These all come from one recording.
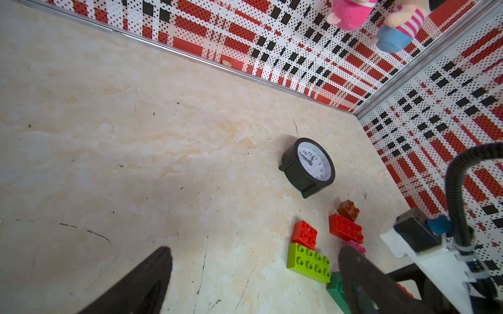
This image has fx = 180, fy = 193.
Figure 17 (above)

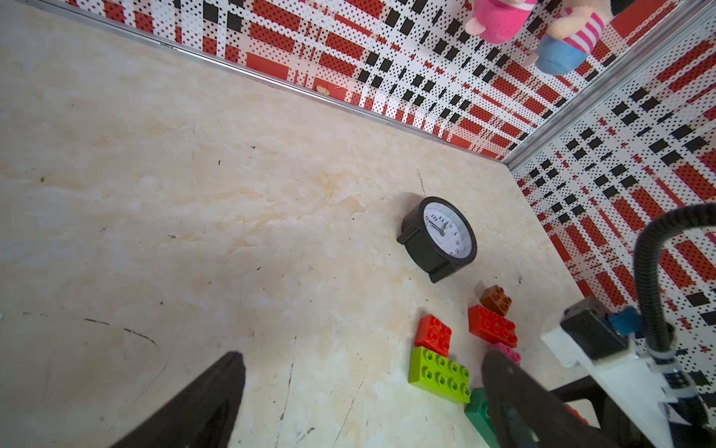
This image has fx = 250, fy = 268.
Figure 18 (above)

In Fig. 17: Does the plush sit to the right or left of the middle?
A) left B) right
B) right
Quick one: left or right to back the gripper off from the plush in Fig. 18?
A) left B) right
A) left
